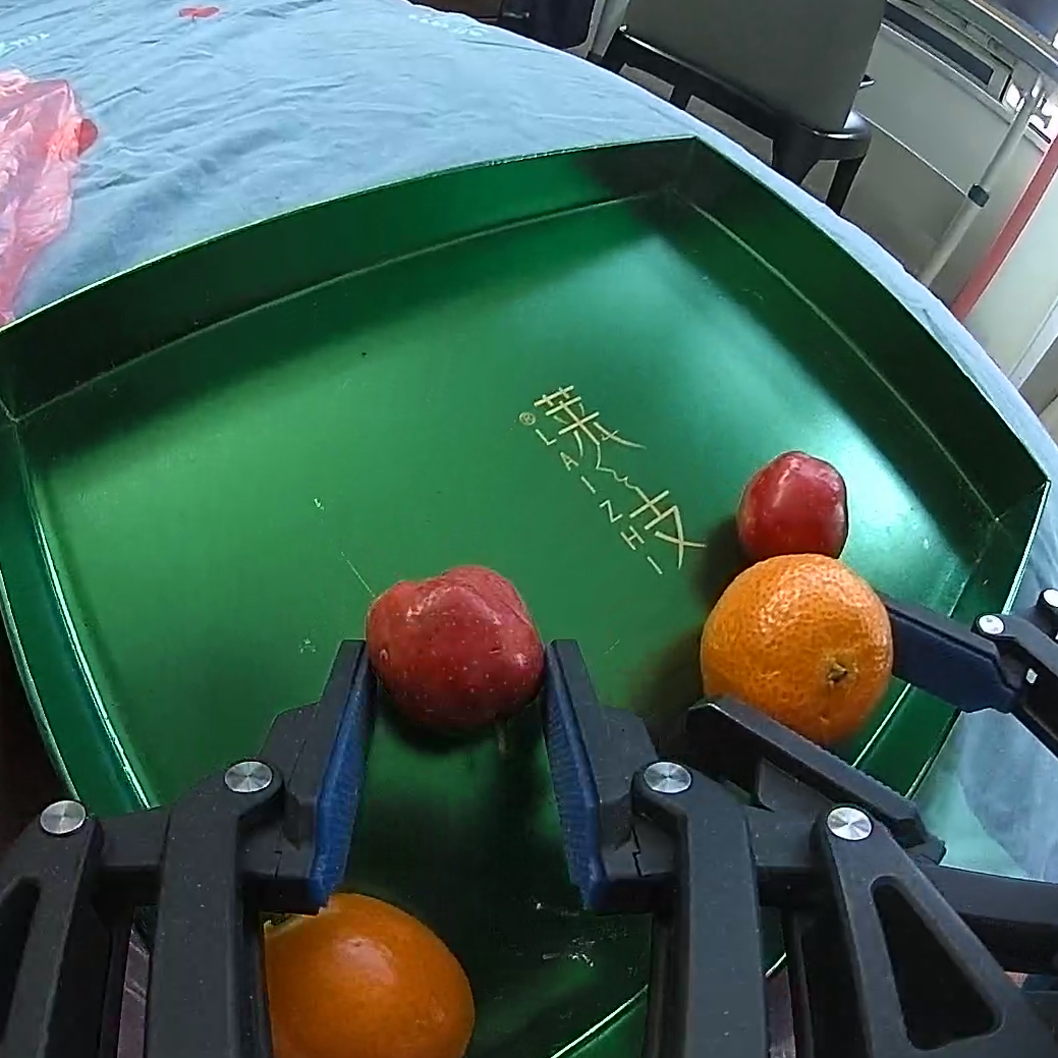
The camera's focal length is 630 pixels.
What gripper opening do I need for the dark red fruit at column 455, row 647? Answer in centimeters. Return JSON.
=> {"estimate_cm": 2.9}
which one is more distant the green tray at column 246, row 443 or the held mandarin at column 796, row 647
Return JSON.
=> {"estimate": "green tray"}
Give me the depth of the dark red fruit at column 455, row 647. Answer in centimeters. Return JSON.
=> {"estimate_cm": 10.3}
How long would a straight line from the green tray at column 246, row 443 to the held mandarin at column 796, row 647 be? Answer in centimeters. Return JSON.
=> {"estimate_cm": 13.9}
